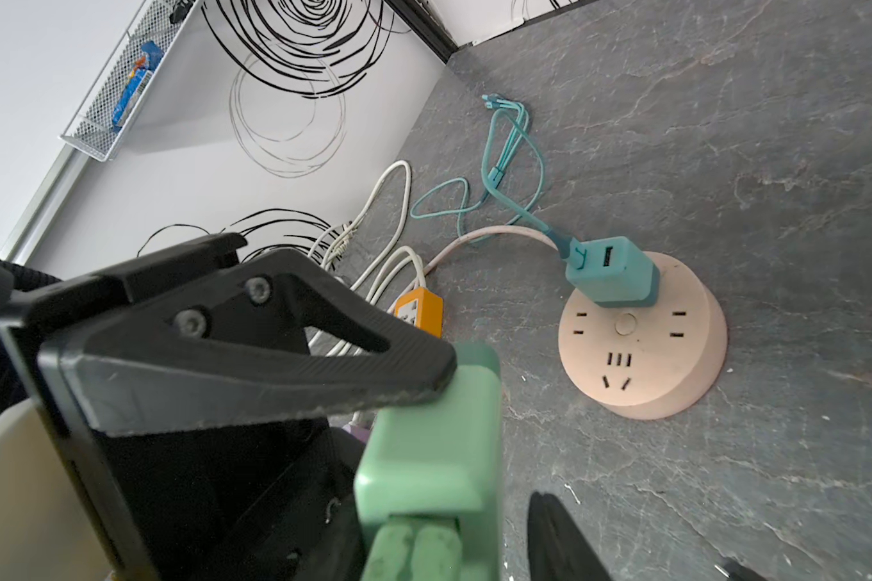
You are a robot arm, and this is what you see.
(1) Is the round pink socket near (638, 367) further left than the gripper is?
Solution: Nope.
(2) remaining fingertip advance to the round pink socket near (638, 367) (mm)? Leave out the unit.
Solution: 145
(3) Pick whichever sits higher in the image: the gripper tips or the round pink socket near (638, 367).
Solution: The round pink socket near (638, 367).
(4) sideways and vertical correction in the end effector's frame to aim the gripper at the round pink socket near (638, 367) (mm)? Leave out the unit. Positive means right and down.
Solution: (118, 80)
